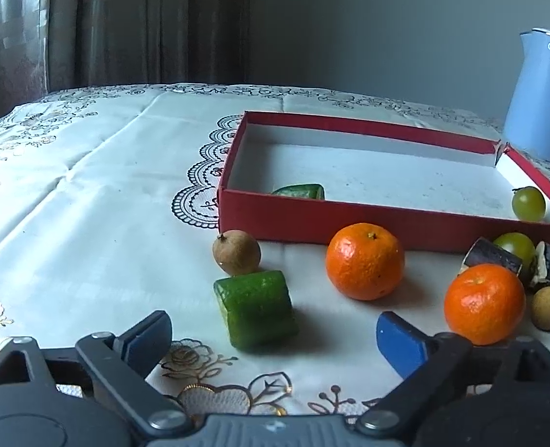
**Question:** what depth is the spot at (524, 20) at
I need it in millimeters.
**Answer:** 868 mm.

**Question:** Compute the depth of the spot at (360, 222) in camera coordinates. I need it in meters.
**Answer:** 0.221 m.

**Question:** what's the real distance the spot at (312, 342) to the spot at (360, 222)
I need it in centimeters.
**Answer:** 8.7 cm.

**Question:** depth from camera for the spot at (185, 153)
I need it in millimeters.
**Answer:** 353 mm.

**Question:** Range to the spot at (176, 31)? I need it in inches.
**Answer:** 36.3 in.

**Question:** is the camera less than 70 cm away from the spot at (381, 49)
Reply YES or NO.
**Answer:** NO.

